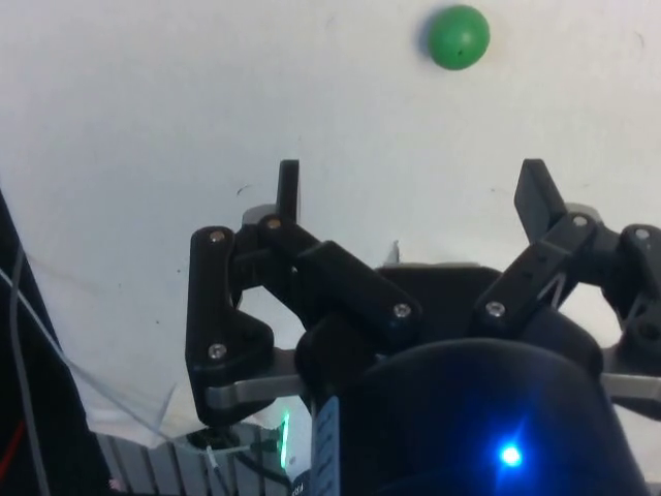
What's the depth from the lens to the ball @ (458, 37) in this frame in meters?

0.432m

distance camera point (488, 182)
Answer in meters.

0.551m

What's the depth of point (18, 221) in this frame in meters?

0.617m

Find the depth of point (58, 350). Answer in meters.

0.745m

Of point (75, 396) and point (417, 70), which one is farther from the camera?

point (75, 396)

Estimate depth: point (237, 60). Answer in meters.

0.494m

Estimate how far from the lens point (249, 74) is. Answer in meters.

0.501m

